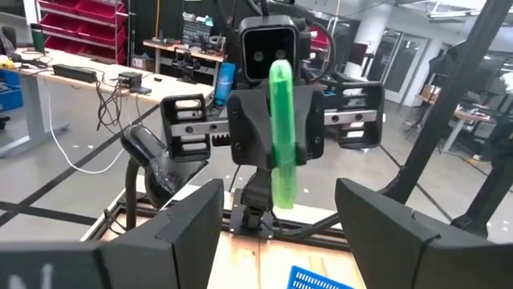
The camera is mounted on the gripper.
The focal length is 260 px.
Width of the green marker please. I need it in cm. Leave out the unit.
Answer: 1.1
